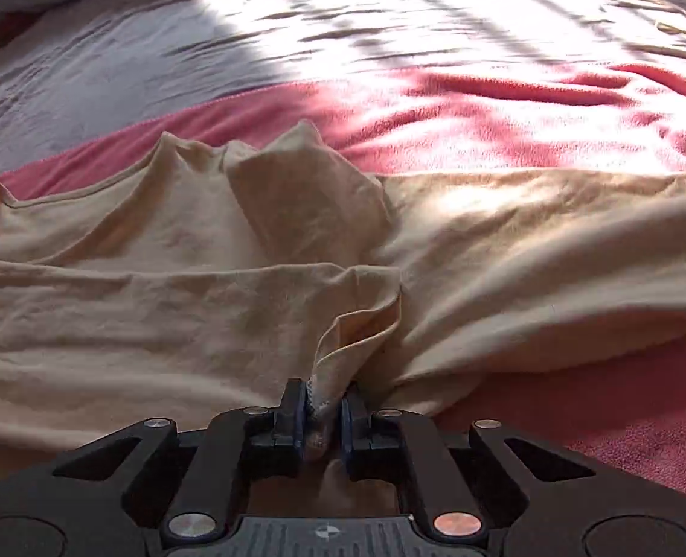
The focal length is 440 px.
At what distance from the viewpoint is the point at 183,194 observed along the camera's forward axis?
9.73 inches

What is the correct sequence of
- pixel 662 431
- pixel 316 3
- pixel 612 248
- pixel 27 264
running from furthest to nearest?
pixel 316 3 → pixel 27 264 → pixel 612 248 → pixel 662 431

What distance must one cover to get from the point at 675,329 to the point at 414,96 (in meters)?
0.221

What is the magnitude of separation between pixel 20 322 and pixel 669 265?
32.8 cm

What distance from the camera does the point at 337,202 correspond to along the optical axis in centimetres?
20.4

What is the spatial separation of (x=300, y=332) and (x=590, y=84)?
0.967ft

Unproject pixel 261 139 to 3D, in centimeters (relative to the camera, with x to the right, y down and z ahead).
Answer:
(-5.3, -9.2, 28.3)

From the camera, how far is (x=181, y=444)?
0.083 metres

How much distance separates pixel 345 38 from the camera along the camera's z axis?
362mm

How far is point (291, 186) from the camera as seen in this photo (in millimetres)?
205

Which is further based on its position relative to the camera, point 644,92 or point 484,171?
point 644,92

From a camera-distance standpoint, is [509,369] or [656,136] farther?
[656,136]

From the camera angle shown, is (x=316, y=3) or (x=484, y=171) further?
(x=316, y=3)

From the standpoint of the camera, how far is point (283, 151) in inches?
8.12

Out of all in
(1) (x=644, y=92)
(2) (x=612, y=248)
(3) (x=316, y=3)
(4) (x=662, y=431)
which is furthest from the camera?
(3) (x=316, y=3)

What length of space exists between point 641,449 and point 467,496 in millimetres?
124

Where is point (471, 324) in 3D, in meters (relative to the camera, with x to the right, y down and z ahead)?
(0.049, 0.017, 0.168)

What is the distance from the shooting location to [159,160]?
9.96 inches

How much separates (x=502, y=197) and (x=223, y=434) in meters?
0.193

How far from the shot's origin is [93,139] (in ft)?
1.049

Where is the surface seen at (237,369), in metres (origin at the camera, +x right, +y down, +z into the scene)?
(-0.040, 0.034, 0.165)

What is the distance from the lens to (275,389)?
150 mm

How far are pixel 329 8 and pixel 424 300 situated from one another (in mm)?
374
